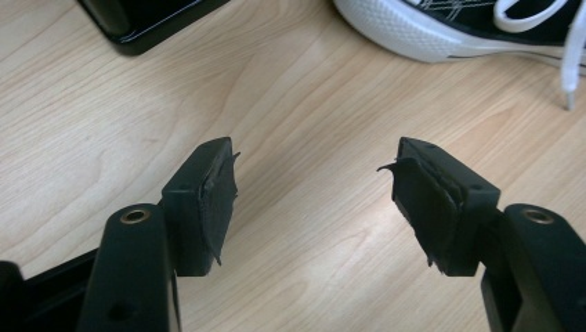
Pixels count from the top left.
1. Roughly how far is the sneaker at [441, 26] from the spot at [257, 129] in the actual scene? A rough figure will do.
0.13 m
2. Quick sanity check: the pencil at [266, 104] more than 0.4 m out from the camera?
I don't see any pencil in this image.
